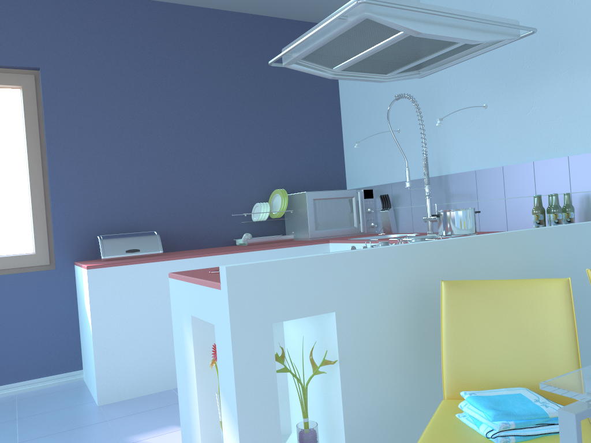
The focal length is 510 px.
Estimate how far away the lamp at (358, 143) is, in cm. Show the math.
Opposite edges: (354, 145), (399, 128)
Physical size ≈ 33.3 cm
Size in the image = sqrt((399 - 354)^2 + (145 - 128)^2) = 48 px
Distance = focal length * physical size / size in the image = 510 * 33.3 / 48 = 353.8 cm
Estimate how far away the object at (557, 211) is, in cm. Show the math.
Opposite edges: (555, 193), (557, 224)
Physical size ≈ 14.6 cm
Size in the image = sqrt((557 - 555)^2 + (224 - 193)^2) = 31 px
Distance = focal length * physical size / size in the image = 510 * 14.6 / 31 = 240.2 cm
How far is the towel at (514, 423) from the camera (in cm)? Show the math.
Opposite edges: (458, 404), (557, 423)
Physical size ≈ 24.6 cm
Size in the image = sqrt((557 - 458)^2 + (423 - 404)^2) = 101 px
Distance = focal length * physical size / size in the image = 510 * 24.6 / 101 = 124.2 cm
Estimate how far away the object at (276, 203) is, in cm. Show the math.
Opposite edges: (277, 189), (277, 218)
Physical size ≈ 21.4 cm
Size in the image = 218 - 189 = 29 px
Distance = focal length * physical size / size in the image = 510 * 21.4 / 29 = 376.3 cm
